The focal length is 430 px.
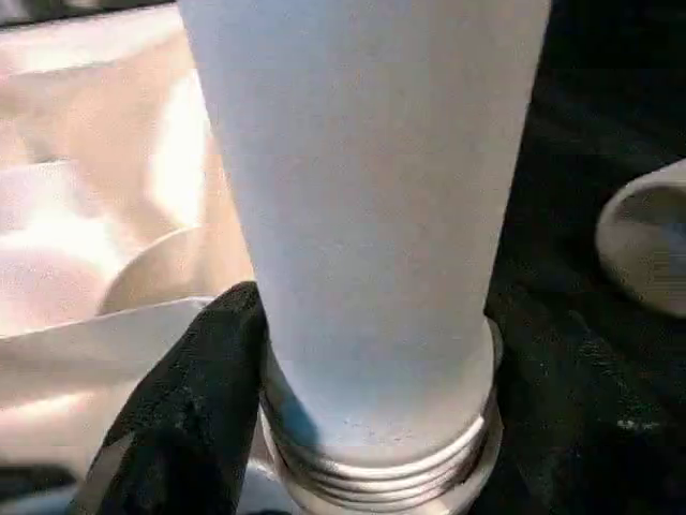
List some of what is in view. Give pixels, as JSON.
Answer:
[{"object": "standing leg", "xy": [364, 214]}]

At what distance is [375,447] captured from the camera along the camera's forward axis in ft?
0.247

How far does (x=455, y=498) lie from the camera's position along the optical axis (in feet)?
0.270
